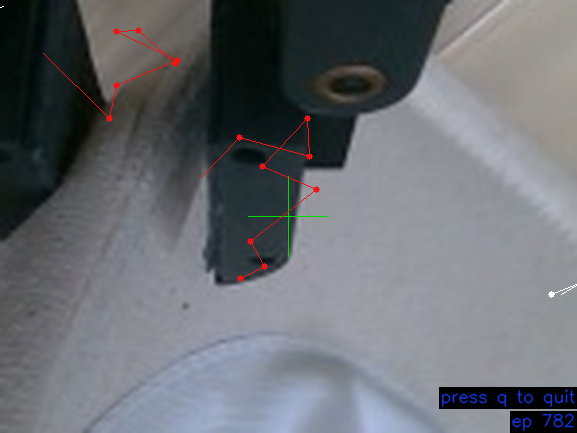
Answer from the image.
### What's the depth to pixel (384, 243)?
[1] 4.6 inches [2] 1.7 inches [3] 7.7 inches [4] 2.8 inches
[3]

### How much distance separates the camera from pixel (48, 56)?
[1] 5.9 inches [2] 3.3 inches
[2]

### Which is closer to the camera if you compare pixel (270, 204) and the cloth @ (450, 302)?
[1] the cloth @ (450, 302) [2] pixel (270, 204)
[2]

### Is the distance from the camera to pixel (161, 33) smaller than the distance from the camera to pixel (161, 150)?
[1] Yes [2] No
[2]

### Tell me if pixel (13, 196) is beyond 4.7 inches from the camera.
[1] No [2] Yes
[1]

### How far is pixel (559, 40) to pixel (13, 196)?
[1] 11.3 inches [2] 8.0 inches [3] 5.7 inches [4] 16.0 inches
[2]

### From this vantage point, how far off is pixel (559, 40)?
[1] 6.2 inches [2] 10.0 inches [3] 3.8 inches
[2]

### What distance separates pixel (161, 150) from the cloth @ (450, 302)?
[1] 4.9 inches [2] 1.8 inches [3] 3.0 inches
[1]

